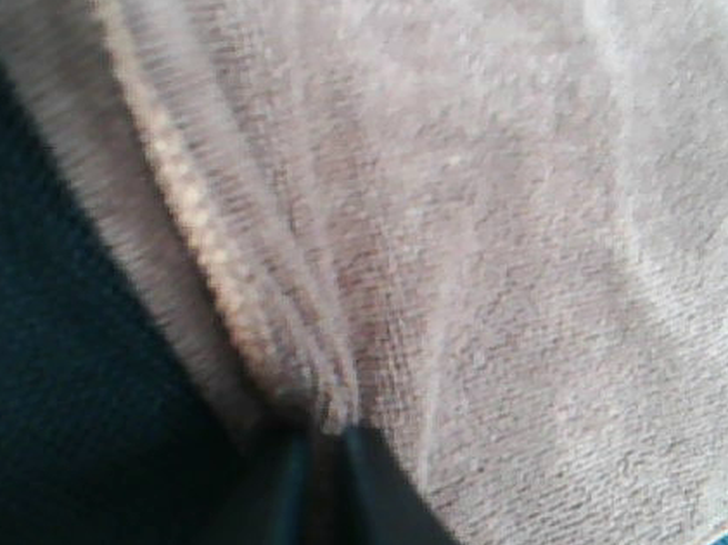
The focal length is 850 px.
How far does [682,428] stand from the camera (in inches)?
6.90

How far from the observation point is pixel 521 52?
0.469 feet

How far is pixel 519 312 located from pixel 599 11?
0.06 meters

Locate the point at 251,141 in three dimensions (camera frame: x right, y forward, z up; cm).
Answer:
(-1.5, 11.6, 1.8)

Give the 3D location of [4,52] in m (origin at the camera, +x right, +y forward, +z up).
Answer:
(-0.042, 0.098, 0.026)

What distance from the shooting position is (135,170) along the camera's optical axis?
0.350ft

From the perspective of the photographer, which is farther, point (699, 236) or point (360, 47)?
point (699, 236)

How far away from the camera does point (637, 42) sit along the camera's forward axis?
159 mm

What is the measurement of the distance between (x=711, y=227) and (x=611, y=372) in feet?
0.13

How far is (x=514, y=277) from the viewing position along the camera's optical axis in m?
0.15

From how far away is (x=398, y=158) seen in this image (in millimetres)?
130

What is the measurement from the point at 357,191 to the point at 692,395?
9.1cm

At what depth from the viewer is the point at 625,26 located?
15.7cm

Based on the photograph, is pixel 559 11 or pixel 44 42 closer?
pixel 44 42

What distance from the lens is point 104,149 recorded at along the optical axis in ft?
0.34

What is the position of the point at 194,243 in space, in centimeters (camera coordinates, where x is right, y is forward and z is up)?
(-2.2, 11.0, 0.4)

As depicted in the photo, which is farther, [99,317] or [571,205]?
[571,205]

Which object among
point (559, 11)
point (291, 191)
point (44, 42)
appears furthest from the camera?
point (559, 11)

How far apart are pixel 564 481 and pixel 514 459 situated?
0.05 m

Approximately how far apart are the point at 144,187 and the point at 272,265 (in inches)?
0.81

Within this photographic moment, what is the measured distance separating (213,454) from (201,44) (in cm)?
5.5

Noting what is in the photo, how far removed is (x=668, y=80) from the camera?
165 mm

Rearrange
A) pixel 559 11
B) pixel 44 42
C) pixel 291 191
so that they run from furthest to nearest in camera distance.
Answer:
pixel 559 11
pixel 291 191
pixel 44 42
